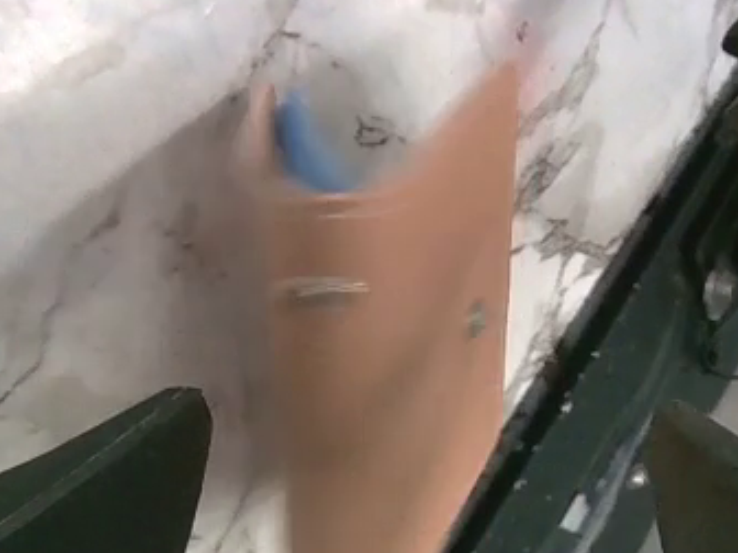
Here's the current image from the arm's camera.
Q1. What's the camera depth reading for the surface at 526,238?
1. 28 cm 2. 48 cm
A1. 1

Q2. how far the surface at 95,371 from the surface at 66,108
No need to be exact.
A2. 5 cm.

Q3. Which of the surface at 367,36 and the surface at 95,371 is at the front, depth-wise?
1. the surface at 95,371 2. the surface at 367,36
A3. 1

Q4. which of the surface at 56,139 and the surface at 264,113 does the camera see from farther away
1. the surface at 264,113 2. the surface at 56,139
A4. 1

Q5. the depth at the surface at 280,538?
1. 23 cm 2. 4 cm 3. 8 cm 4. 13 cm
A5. 1

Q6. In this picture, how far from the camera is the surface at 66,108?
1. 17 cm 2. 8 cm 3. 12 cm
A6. 1

